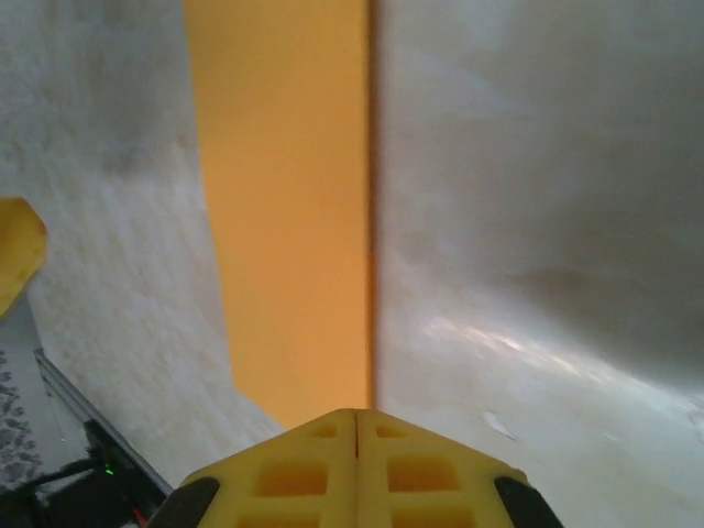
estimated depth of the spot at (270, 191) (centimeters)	16
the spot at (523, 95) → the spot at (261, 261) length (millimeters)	118
